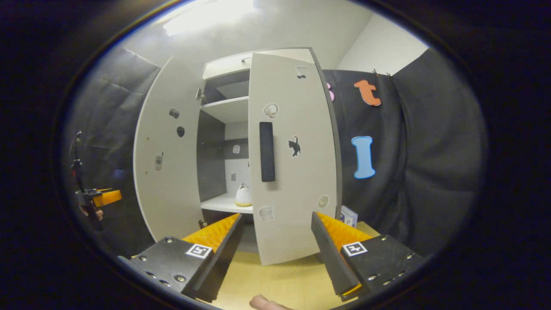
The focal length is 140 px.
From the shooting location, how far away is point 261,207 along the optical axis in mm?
328

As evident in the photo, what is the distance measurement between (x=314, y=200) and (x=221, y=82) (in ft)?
2.245

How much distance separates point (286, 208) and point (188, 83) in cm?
57.7

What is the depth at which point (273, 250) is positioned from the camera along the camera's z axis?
0.328m

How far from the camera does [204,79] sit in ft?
1.597

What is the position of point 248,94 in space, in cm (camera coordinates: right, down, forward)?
(-15.7, -40.7, 69.3)

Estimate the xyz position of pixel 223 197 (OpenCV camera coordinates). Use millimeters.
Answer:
(-253, 215, 603)

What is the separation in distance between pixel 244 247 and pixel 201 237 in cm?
60.4

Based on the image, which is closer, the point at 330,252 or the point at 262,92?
the point at 330,252

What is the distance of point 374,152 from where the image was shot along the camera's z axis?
2.517 ft

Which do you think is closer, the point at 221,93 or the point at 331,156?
the point at 331,156

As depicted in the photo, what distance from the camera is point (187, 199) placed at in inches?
15.05

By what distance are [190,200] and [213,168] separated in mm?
236

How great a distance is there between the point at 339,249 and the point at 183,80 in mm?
589

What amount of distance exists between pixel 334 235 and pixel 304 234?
1.035 feet

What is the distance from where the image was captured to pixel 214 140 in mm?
615

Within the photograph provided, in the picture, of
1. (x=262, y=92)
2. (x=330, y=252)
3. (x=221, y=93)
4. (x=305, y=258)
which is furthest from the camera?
(x=221, y=93)

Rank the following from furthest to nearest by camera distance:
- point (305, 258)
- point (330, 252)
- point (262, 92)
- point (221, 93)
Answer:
point (221, 93) > point (305, 258) > point (262, 92) > point (330, 252)

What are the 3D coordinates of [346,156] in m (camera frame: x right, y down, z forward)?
(0.459, -0.016, 0.815)

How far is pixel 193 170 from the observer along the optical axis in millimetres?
437

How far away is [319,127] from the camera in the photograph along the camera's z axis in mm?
379

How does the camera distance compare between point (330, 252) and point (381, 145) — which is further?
point (381, 145)

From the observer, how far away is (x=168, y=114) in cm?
29.7
